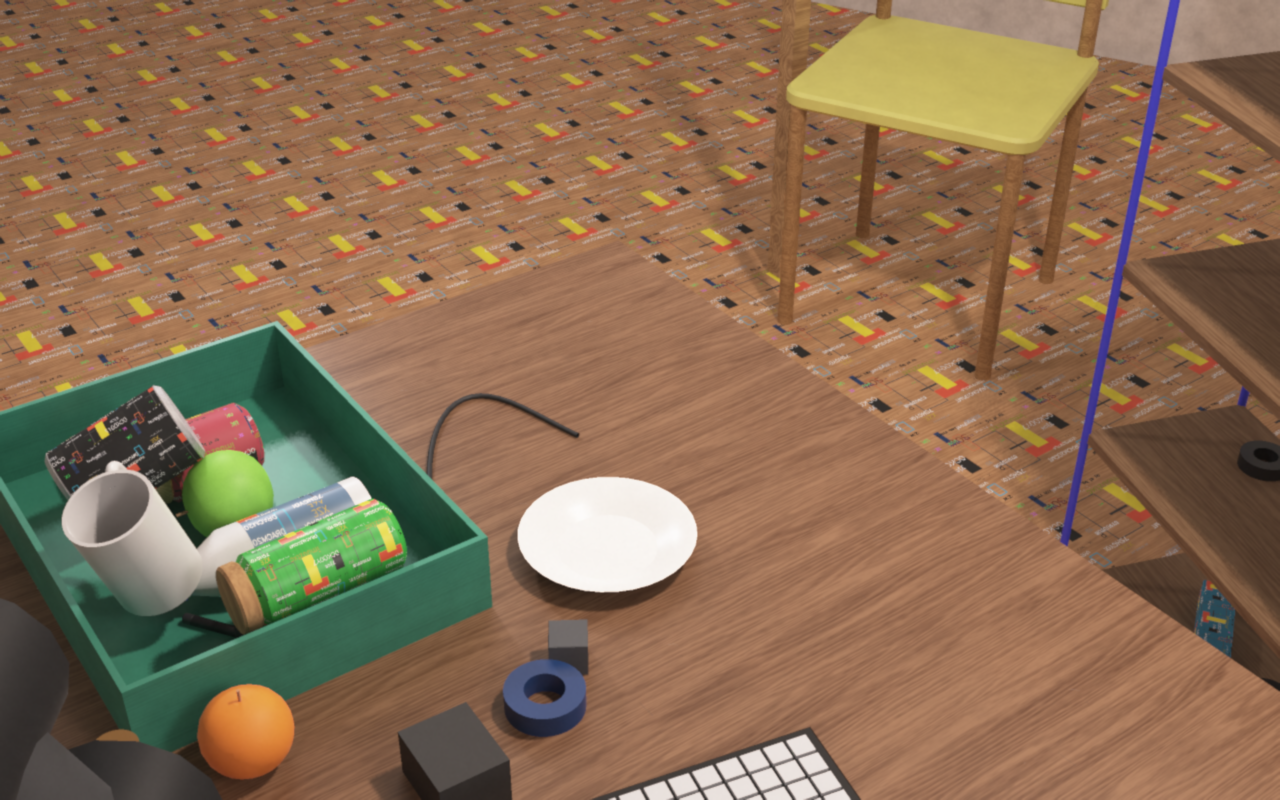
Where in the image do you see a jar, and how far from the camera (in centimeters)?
[311, 565], 118.3 centimeters

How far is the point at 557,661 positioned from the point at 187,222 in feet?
7.347

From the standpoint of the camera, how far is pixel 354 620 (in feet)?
3.934

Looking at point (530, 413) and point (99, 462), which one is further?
point (530, 413)

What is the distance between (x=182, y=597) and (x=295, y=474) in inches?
9.00

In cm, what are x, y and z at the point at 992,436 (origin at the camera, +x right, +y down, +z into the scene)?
(58.6, 6.1, 258.1)

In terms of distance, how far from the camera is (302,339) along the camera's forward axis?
2.824 metres

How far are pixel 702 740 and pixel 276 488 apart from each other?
1.584 feet

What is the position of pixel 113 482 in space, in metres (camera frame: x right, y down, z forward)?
(-0.406, 0.064, 1.197)

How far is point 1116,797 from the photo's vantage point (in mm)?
1119

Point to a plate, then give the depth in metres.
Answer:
[607, 534], 1.355 metres

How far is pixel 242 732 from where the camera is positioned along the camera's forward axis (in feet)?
3.594

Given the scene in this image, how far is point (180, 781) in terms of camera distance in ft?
2.858

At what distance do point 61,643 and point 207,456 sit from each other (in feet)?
0.630

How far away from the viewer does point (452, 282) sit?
299.3 cm

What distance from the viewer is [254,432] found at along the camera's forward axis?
4.552 ft

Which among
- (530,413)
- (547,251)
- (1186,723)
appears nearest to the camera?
(1186,723)

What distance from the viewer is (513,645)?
1247mm

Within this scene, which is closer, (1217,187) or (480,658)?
(480,658)
